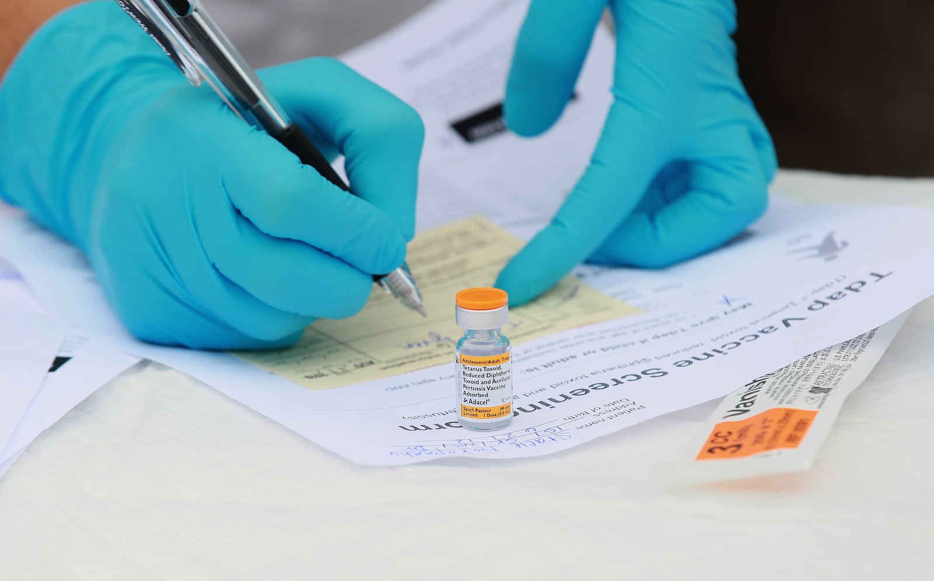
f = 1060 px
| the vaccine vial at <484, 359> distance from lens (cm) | 27.7 |
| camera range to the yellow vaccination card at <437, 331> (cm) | 35.1 |
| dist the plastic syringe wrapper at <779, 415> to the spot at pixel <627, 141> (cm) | 14.1 |
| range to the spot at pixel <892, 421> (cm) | 27.4 |
